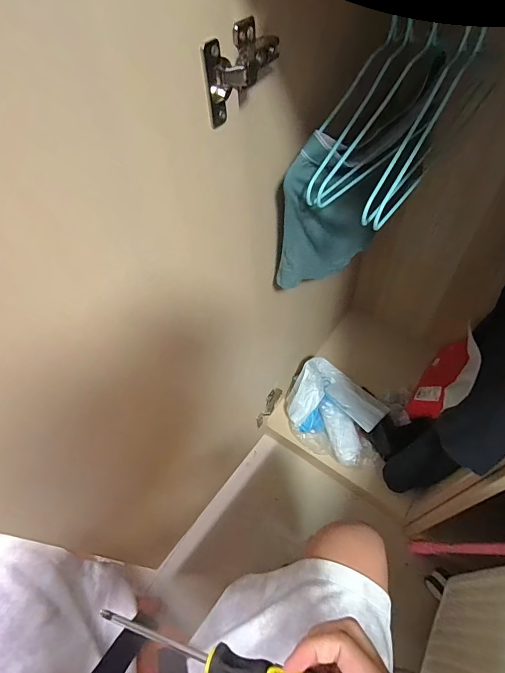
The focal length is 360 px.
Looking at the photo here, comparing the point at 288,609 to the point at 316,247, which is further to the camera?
the point at 316,247

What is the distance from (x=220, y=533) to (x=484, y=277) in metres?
0.899

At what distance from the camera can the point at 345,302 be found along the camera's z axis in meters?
1.118

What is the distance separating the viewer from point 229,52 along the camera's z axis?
1.043 ft

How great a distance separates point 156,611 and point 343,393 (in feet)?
2.203

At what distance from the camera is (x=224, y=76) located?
32.5 centimetres

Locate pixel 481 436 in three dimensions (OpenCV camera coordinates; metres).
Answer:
(0.302, 0.132, 0.479)

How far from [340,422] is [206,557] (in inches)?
18.43

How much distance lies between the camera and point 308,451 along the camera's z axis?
92.8 cm

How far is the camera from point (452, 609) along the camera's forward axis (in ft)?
2.154

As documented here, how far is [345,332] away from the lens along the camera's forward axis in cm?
114.6

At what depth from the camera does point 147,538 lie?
2.286ft

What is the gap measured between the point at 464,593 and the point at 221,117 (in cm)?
82.0

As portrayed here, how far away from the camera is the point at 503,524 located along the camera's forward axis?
0.706m

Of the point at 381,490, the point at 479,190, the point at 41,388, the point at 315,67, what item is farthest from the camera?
the point at 381,490

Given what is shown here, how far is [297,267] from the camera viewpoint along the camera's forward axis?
57.7 cm

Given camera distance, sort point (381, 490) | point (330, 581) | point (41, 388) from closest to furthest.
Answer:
point (41, 388)
point (330, 581)
point (381, 490)

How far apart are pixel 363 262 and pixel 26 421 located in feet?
2.979

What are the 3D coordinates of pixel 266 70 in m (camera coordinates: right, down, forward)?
(0.014, -0.280, 0.383)

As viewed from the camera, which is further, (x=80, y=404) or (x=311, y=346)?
(x=311, y=346)

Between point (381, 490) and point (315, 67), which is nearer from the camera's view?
point (315, 67)

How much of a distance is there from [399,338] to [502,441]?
672mm

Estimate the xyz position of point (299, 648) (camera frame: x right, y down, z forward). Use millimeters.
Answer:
(31, 204, 239)
